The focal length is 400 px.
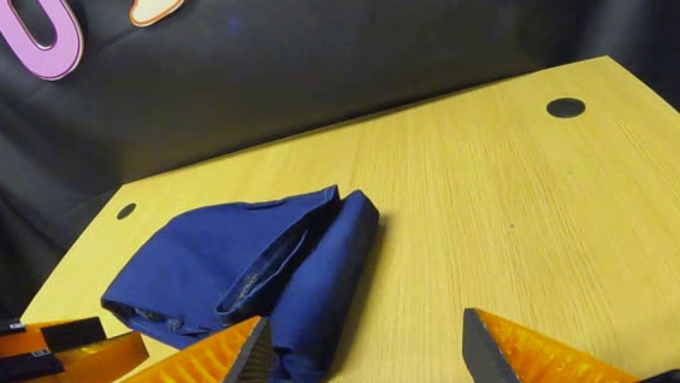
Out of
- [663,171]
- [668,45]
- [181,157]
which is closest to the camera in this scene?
[663,171]

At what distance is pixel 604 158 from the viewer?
1.197 feet

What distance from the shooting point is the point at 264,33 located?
1.929 feet

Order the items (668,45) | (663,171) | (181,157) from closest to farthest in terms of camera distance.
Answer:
(663,171), (668,45), (181,157)

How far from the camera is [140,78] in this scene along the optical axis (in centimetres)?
66.0

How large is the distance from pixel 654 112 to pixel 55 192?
4.374 ft

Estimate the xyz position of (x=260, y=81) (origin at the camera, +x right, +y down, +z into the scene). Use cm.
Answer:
(-14.4, -21.9, 65.3)

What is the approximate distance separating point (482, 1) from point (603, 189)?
0.37 m

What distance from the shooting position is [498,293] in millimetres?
312

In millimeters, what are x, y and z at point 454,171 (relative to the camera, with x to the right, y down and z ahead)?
(143, -27, 470)

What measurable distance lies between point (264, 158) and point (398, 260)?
41.1 cm

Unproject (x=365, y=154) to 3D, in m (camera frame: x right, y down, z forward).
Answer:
(0.038, -0.063, 0.588)

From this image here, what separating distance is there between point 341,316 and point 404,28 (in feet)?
1.58

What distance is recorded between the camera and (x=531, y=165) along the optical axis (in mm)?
414

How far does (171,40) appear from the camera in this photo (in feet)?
1.99

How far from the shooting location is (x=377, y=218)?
44.8cm

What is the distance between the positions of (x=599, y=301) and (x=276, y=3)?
623 mm

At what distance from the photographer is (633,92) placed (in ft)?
1.37

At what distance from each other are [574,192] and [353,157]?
336 millimetres

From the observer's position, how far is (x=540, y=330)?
263 millimetres

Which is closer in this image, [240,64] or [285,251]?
[285,251]

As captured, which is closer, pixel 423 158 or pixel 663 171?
pixel 663 171

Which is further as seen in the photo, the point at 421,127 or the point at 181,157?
the point at 181,157
